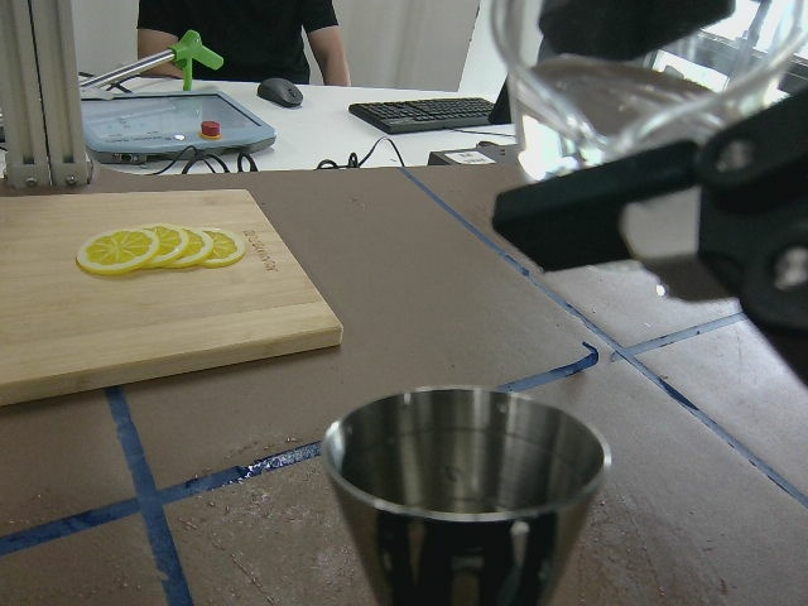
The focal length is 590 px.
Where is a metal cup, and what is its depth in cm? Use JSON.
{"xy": [467, 485], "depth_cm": 13.8}
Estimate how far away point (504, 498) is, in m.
0.136
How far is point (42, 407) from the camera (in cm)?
34.4
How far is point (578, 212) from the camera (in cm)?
9.8
